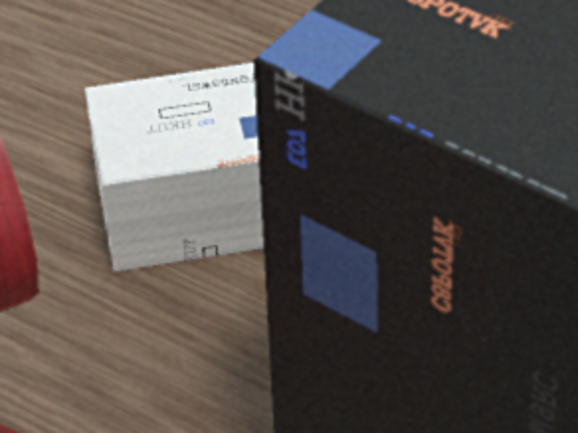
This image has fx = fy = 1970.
Now determine: the spot at 254,378 or the box at 497,271, which is farther from the camera? Reply in plain English. The spot at 254,378, by depth.
Find the distance between the spot at 97,141 and the box at 497,271. Give it in centimetres. Reply in plain English. Roughly 20.2 cm.
Compare the spot at 351,303 with the spot at 101,263: which one is closer to the camera? Reply in plain English. That would be the spot at 351,303.
Say which is more distant from the camera: the spot at 343,418 or the spot at 547,145. Reply in plain English. My answer is the spot at 343,418.
Give me the depth of the spot at 97,141. Give it in centimetres. Reply in plain English. 58.8 cm, roughly.
What is the true 3D distance from the spot at 351,303 to the spot at 388,232 (centimetres)? Reply in plain English. That's roughly 3.1 cm.
Work out how far the spot at 388,232 is from the camera's viewpoint. Give it in centimetres. Reply in plain English. Looks like 43.3 cm.
